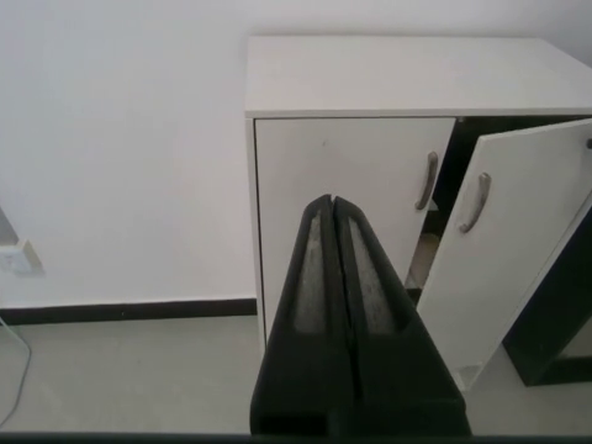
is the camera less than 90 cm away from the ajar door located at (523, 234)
Yep
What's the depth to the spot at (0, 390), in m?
About 0.949 m
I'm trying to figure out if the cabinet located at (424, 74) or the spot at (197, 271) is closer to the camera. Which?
The cabinet located at (424, 74)
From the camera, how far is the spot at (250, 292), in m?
About 1.049 m
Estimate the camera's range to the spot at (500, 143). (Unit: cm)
About 49.1 cm
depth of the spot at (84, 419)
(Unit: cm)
About 90.2 cm
